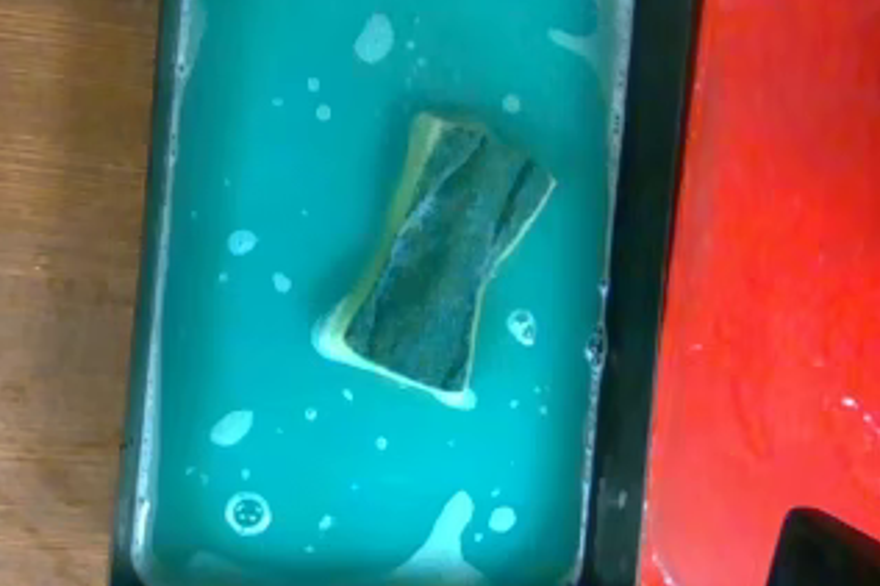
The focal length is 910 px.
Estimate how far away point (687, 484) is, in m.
0.365
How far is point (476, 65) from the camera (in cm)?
34.5
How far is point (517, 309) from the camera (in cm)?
34.7
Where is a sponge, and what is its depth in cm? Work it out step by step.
Location: (470, 198)
Opposite edges: (389, 377), (485, 131)
Size in the image = √((485 − 389)² + (377 − 131)²) = 264 px
Real size ≈ 9.7 cm
Depth = focal length × real size / size in the image = 910 × 9.7 / 264 = 33.4 cm
